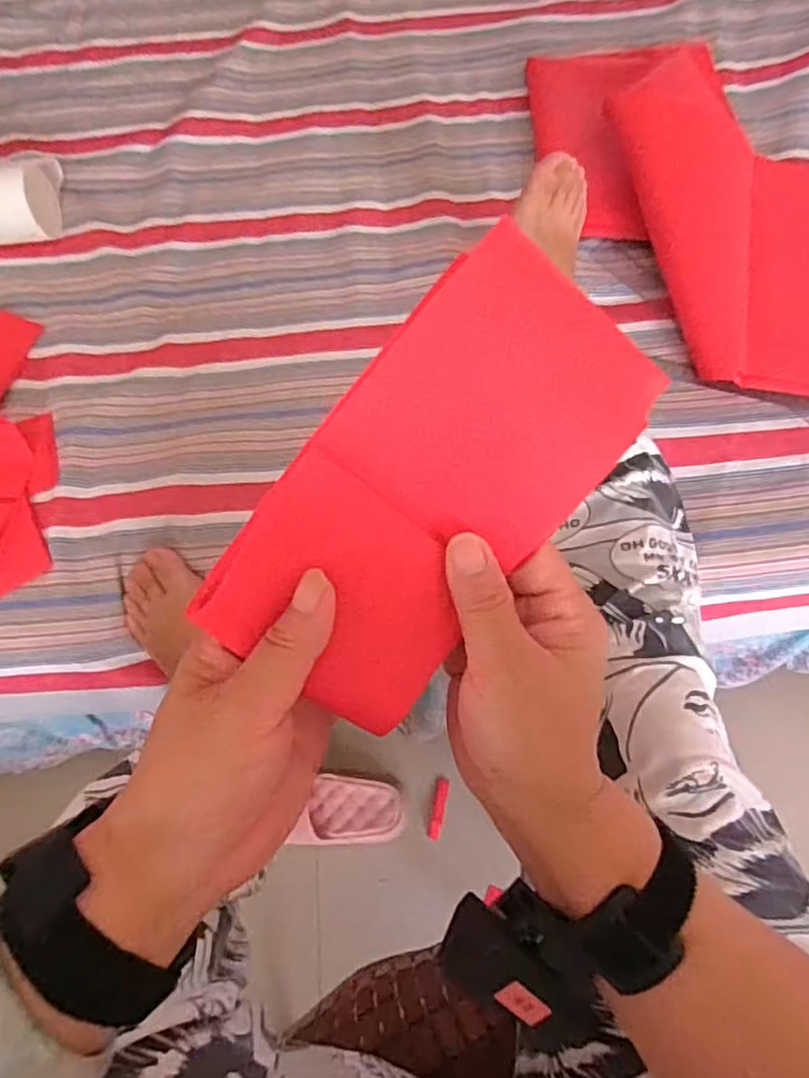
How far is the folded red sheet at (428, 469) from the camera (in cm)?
23.9
